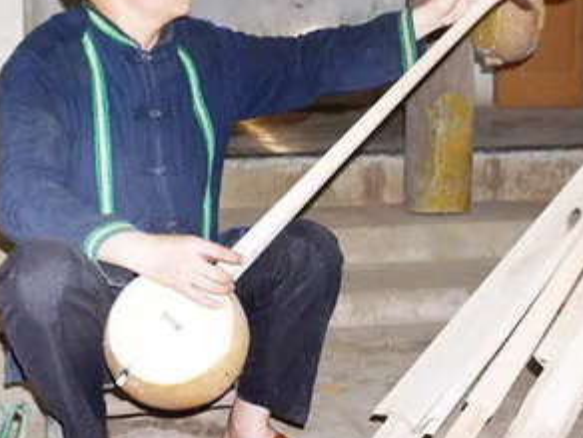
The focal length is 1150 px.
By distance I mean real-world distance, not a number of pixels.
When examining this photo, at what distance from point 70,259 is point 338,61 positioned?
2.70 feet

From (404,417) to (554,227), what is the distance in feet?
1.97

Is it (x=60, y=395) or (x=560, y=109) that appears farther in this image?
(x=560, y=109)

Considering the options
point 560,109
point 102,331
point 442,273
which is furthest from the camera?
point 560,109

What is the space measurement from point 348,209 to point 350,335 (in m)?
0.96

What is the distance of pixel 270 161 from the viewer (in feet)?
16.2

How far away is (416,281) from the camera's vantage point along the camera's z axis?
4281 millimetres

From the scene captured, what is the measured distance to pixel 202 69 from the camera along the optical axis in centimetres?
267

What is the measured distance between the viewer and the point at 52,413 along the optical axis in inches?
98.9

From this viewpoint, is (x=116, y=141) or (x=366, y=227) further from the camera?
(x=366, y=227)

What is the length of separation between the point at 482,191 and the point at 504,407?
1.88 meters

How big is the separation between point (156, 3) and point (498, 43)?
0.98m

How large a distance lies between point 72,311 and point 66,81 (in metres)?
0.51

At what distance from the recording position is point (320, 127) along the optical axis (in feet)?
21.2

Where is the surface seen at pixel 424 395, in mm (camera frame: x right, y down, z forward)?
(267, 353, 2311)

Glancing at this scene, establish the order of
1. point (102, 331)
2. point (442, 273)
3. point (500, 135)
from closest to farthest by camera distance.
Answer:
1. point (102, 331)
2. point (442, 273)
3. point (500, 135)

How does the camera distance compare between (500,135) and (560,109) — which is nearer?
(500,135)

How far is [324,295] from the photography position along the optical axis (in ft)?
8.63

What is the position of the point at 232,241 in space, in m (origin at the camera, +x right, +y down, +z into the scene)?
(-0.14, 0.05, 2.69)

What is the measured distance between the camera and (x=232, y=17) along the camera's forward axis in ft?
25.5

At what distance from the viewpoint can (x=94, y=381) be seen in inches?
95.8

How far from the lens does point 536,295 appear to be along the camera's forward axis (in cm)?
243

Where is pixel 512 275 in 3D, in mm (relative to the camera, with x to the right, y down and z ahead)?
(487, 123, 2539)
